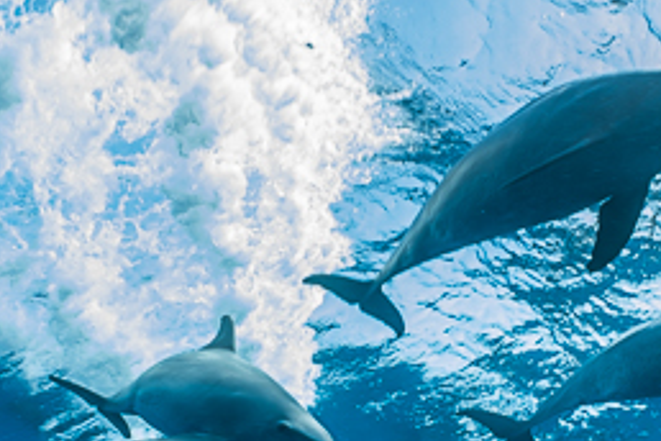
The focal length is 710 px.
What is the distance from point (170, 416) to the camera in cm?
332

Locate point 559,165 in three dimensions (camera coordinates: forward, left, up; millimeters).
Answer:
(2767, -908, 211)

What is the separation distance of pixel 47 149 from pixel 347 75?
3656mm

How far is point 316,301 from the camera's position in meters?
10.5

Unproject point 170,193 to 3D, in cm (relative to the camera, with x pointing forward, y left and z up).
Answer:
(907, 193, 28)

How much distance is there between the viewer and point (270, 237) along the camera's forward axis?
31.1 feet

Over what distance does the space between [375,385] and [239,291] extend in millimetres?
3369

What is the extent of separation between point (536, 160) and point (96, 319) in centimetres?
960

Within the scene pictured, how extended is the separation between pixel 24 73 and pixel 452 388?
8187 mm

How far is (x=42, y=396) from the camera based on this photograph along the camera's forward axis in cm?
1299

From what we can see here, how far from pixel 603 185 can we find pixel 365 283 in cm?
163

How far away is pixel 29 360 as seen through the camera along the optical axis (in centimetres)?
1211

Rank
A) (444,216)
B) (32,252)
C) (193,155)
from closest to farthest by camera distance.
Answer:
(444,216) < (193,155) < (32,252)

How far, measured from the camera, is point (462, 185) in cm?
324

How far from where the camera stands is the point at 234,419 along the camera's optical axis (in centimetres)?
299

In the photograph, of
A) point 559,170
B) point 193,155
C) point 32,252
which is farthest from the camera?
point 32,252

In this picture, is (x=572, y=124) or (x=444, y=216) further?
(x=444, y=216)

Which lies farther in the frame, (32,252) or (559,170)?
(32,252)

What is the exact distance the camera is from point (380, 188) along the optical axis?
868 cm

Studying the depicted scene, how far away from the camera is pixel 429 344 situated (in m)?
11.2

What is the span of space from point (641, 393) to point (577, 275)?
20.7 ft

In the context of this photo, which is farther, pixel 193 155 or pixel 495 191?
pixel 193 155

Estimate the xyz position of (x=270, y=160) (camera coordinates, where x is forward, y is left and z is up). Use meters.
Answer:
(8.56, 0.67, 0.66)
